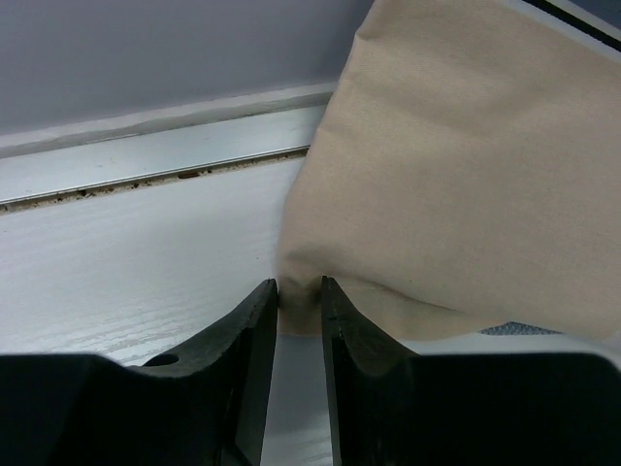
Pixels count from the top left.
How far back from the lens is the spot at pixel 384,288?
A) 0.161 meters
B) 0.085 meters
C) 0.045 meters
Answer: A)
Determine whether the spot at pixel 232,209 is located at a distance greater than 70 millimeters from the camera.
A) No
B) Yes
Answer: B)
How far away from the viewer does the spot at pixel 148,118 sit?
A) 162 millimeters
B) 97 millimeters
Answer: A)
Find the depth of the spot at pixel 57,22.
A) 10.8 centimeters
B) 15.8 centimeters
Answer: A)
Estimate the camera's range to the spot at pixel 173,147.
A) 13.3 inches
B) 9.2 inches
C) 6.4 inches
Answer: C)
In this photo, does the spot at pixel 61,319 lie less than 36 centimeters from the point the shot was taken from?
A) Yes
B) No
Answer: A)
